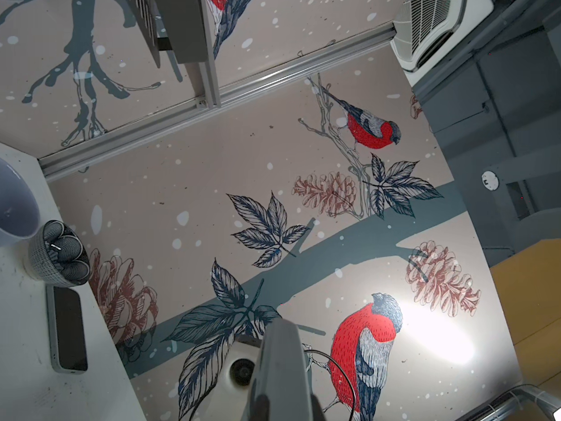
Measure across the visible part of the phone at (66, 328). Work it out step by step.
True size ≈ 5.9 cm
Endpoints: (49, 330), (83, 328)
Size in the image = √((83 - 49)² + (330 - 328)²) = 34 px
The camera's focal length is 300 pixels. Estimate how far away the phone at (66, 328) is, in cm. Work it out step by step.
Depth = focal length · true size / size in the image = 300 · 5.9 / 34 = 52.1 cm
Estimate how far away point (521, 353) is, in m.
1.025
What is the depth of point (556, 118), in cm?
234.4
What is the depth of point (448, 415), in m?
0.839
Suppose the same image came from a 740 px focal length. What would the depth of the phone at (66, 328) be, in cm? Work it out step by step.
Depth = focal length · true size / size in the image = 740 · 5.9 / 34 = 128.4 cm
